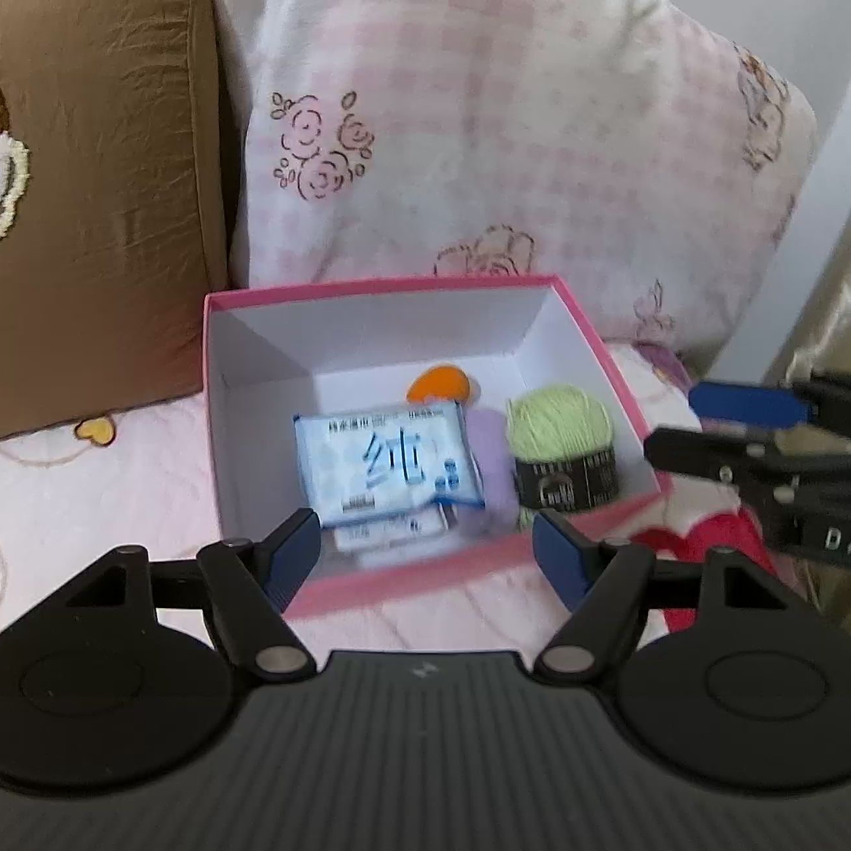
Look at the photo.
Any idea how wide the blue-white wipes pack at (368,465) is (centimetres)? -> I'd put it at 7.2 centimetres.
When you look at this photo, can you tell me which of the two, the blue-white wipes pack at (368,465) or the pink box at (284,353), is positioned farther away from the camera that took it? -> The farther one is the pink box.
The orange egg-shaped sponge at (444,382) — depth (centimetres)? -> Looks like 39.0 centimetres.
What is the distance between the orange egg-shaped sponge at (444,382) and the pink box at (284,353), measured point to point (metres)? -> Roughly 0.129 metres.
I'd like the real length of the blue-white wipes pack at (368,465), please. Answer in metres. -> It measures roughly 0.117 metres.
